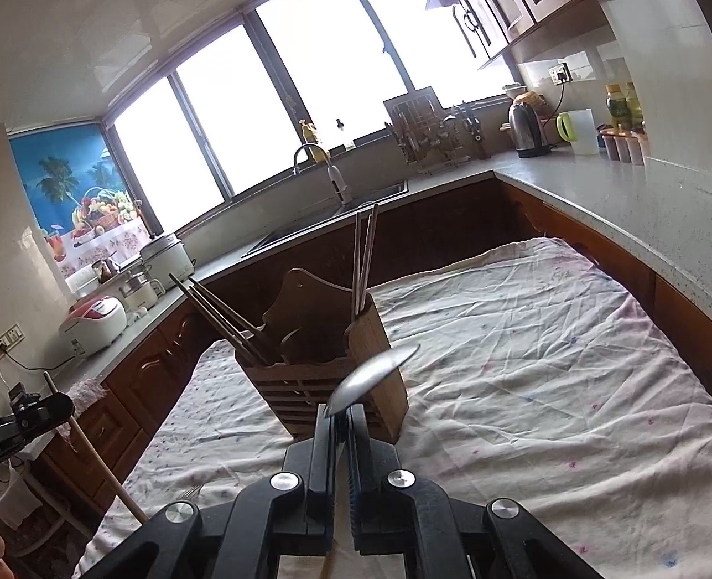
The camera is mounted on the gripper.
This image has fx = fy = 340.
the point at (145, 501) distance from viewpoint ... 34.9 cm
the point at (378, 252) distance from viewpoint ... 137.6 cm
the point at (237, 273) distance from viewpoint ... 149.5 cm
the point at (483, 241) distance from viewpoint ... 128.3 cm
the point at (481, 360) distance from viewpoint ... 38.7 cm
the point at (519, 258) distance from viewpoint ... 55.9 cm
